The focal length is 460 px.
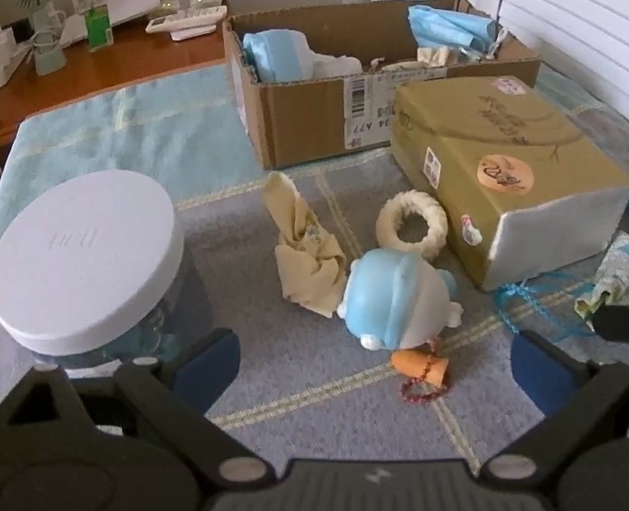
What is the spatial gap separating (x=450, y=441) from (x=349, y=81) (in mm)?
214

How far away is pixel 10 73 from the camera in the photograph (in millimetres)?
621

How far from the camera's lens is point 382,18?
375 millimetres

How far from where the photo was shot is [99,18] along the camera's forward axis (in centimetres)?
61.9

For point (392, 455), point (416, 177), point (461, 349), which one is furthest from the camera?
point (416, 177)

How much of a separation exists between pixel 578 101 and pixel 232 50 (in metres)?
0.315

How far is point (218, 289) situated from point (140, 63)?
0.501 m

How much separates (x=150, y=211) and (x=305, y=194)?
0.126 metres

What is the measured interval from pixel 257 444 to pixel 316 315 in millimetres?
74

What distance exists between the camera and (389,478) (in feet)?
0.195

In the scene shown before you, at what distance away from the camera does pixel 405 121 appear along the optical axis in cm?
27.5

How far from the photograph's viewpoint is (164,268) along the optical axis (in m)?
0.174

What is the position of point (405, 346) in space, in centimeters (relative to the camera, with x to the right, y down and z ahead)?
(4.0, 4.1, 19.9)

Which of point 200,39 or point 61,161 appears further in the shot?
point 200,39

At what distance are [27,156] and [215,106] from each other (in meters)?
0.185

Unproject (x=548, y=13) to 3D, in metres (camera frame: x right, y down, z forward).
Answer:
(0.262, -0.278, 0.420)

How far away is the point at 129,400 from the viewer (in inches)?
3.24

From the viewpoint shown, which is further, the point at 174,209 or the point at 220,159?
the point at 220,159

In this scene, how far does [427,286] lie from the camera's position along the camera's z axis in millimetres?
193

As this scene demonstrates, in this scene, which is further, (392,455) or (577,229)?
(577,229)

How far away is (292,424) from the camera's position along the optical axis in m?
0.195

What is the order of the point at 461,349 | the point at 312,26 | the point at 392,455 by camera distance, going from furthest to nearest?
the point at 312,26 → the point at 461,349 → the point at 392,455

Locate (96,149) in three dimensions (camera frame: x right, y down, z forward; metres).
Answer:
(-0.186, -0.085, 0.348)
